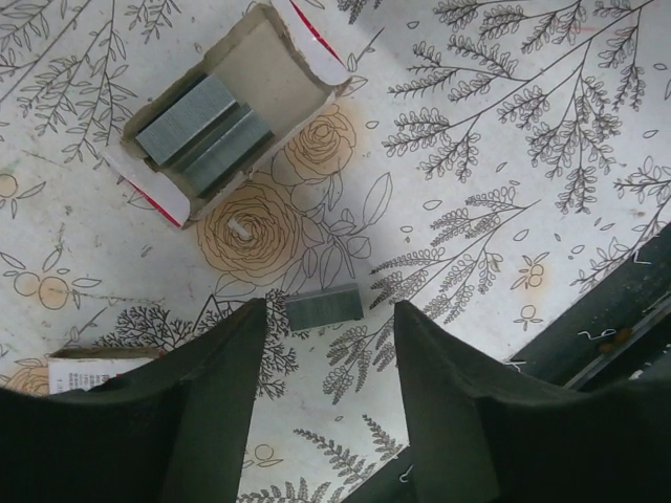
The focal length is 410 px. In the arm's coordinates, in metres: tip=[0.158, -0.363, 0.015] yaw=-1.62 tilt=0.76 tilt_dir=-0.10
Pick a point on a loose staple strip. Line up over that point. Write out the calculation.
Loose staple strip: at (323, 306)
Where the gripper would land: (327, 305)
Error right in the picture ≈ -0.002 m
Error up in the picture ≈ -0.001 m
Picture right, in the arm's axes = (cos(yaw), sin(yaw)) = (cos(-1.62), sin(-1.62)) = (-0.049, -0.999)
Picture up, in the arm's axes = (-sin(yaw), cos(yaw)) = (0.999, -0.049)
Move = error right * picture right + error up * picture up = -0.002 * (-0.049, -0.999) + (-0.001) * (0.999, -0.049) = (-0.001, 0.002) m
New position = tip + move = (0.158, -0.363) + (-0.001, 0.002) = (0.157, -0.361) m
Distance to move = sqrt((-0.001)^2 + 0.002^2) = 0.002 m
Lined up before moving (within 0.02 m)? 0.002 < 0.02, so yes
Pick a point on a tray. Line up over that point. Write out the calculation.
Tray: at (215, 119)
Where the gripper would land: (327, 305)
Error right in the picture ≈ -0.038 m
Error up in the picture ≈ 0.066 m
Picture right, in the arm's axes = (cos(yaw), sin(yaw)) = (cos(-1.62), sin(-1.62)) = (-0.049, -0.999)
Picture up, in the arm's axes = (-sin(yaw), cos(yaw)) = (0.999, -0.049)
Move = error right * picture right + error up * picture up = -0.038 * (-0.049, -0.999) + 0.066 * (0.999, -0.049) = (0.068, 0.035) m
New position = tip + move = (0.158, -0.363) + (0.068, 0.035) = (0.226, -0.328) m
Distance to move = sqrt(0.068^2 + 0.035^2) = 0.076 m
Lined up before moving (within 0.02 m)? 0.076 >= 0.02, so no
